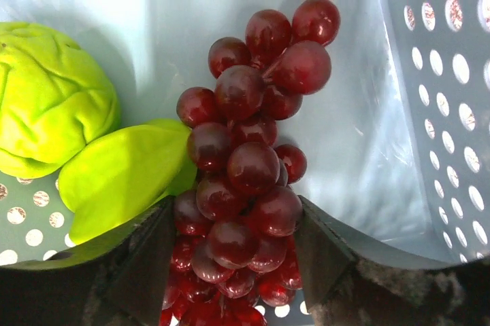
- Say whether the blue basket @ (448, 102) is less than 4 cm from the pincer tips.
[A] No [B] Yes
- A
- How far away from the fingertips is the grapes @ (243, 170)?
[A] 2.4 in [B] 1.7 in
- B
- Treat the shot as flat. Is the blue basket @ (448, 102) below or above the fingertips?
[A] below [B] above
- B
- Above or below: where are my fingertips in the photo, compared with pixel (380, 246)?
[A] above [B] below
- A
